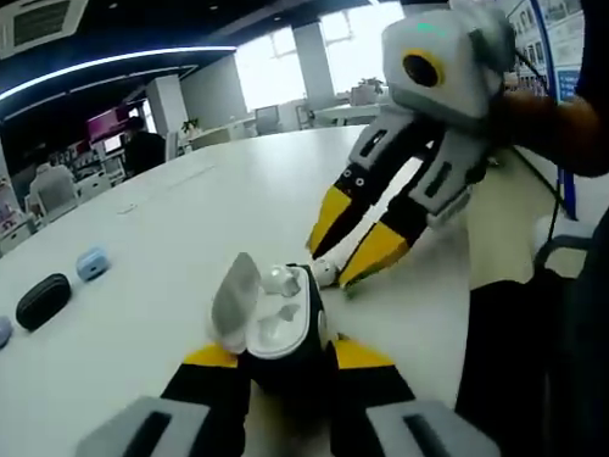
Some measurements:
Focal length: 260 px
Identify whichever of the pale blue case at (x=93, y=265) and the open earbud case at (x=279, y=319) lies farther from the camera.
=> pale blue case
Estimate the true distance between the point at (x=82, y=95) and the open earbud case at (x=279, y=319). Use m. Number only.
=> 6.378
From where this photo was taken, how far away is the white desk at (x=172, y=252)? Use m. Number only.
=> 0.253
